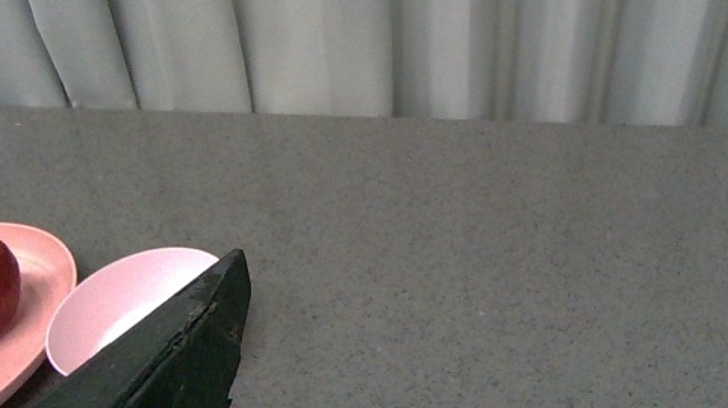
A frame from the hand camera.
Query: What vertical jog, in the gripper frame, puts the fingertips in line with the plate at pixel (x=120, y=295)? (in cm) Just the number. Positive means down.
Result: 26.0
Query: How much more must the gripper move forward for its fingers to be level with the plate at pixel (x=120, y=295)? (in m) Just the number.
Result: 0.247
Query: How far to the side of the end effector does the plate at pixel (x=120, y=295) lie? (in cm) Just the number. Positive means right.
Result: -24.3
